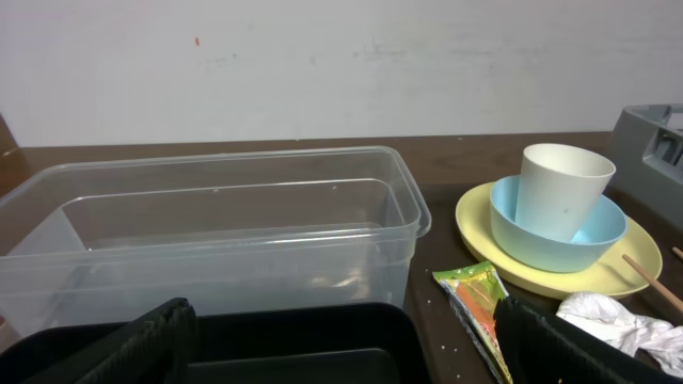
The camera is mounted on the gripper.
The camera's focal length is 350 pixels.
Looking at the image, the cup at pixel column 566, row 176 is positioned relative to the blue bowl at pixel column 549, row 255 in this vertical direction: up.
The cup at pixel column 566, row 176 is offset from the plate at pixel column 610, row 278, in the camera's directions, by 4.5 cm left, 9.1 cm up and 0.7 cm back.
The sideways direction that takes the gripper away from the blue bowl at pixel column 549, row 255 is left.
